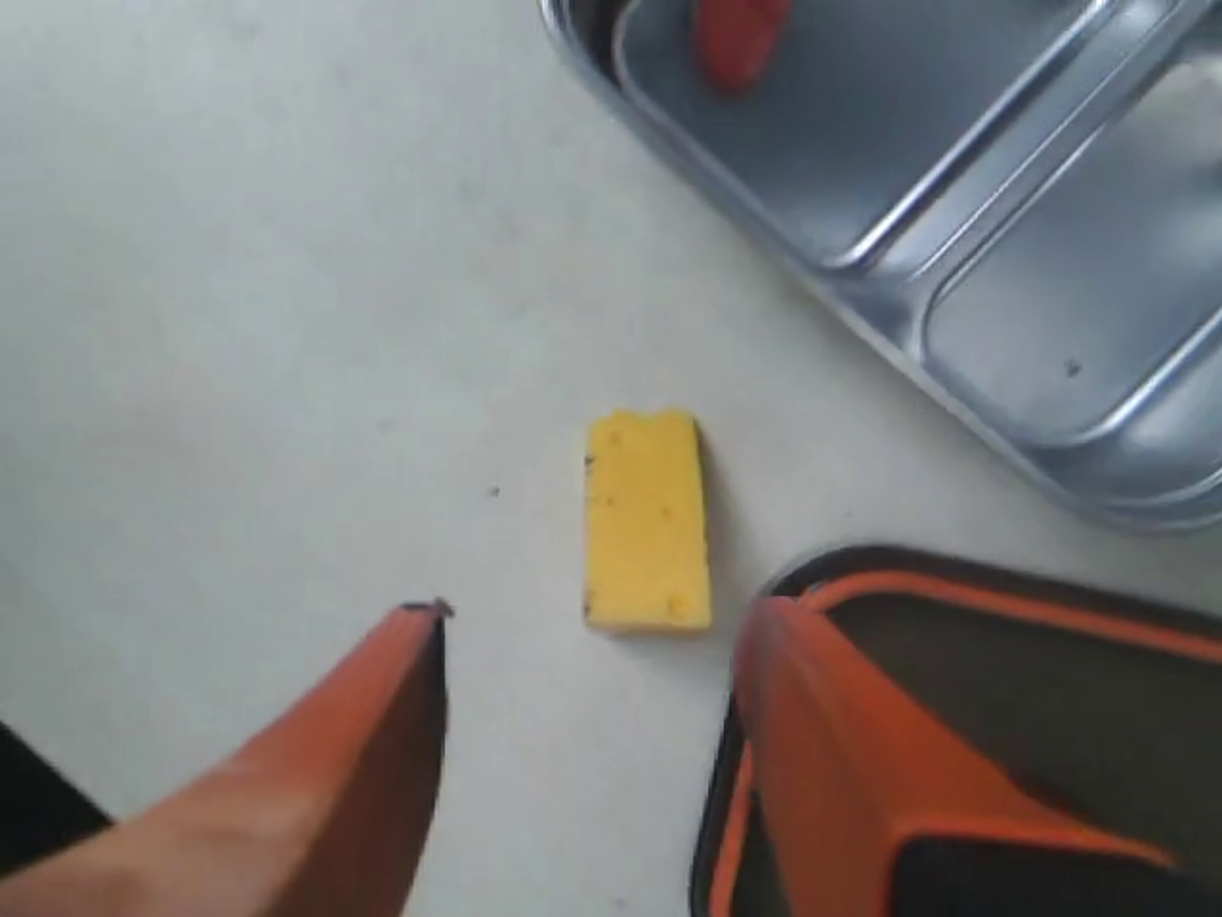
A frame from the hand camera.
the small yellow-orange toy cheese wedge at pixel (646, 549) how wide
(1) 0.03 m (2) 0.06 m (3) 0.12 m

1

